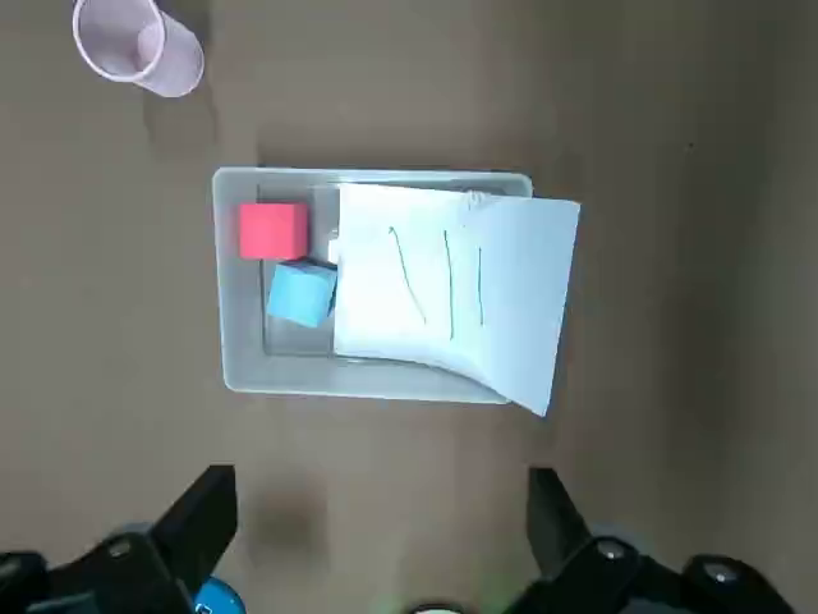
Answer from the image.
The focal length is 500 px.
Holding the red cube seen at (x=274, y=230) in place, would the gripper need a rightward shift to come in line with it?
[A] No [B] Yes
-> A
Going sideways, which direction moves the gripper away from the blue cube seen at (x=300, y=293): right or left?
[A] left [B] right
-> B
